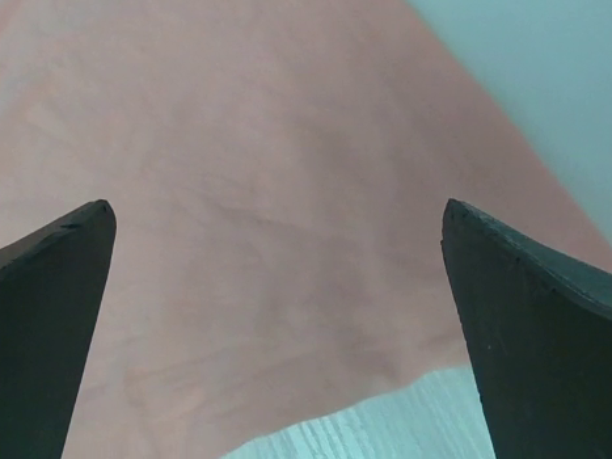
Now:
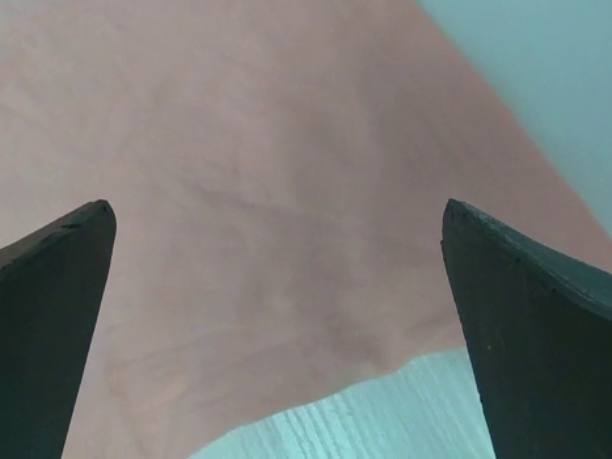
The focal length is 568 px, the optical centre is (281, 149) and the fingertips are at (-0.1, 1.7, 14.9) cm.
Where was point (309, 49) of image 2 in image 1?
[326, 73]
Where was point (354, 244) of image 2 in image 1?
[368, 261]
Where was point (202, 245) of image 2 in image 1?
[221, 261]
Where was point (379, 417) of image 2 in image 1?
[392, 431]
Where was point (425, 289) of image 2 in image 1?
[438, 305]
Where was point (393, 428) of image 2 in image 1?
[406, 442]
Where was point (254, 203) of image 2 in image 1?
[271, 220]
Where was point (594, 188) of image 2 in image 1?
[602, 207]
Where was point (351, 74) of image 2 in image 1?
[366, 97]
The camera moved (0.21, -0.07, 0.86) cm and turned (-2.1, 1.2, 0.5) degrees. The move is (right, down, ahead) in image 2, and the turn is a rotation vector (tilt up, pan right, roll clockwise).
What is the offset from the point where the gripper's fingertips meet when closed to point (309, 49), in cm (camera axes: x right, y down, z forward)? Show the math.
Same point in image 1: (326, 73)
Lens distortion: small
With the camera's turn undone = (326, 73) rotated by (2.1, -1.2, -0.5) degrees = (314, 51)
Parallax in x = 314 - 309 = 5 px, too small to triangulate
Depth: about 22.8 cm
Right of the camera = (x - centre x) * depth / focal length = (309 - 281) * 22.8 / 568 = 1.1 cm
Down from the camera = (y - centre y) * depth / focal length = (49 - 149) * 22.8 / 568 = -4.0 cm
From the fingertips = (right, down, depth) - fingertips = (1.1, -4.0, 22.8) - (-0.1, 1.7, 14.9) = (1.2, -5.7, 7.9) cm
Between the fingers? no
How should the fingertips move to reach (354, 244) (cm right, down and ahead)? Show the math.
Same point in image 1: (368, 261)
Lens distortion: small
With the camera's turn undone = (368, 261) rotated by (2.1, -1.2, -0.5) degrees = (356, 239)
Parallax in y = 239 - 244 = -5 px, too small to triangulate
Depth: about 20.9 cm
Right of the camera = (x - centre x) * depth / focal length = (354 - 281) * 20.9 / 568 = 2.7 cm
Down from the camera = (y - centre y) * depth / focal length = (244 - 149) * 20.9 / 568 = 3.5 cm
From the fingertips = (right, down, depth) - fingertips = (2.7, 3.5, 20.9) - (-0.1, 1.7, 14.9) = (2.8, 1.8, 6.0) cm
Between the fingers? no
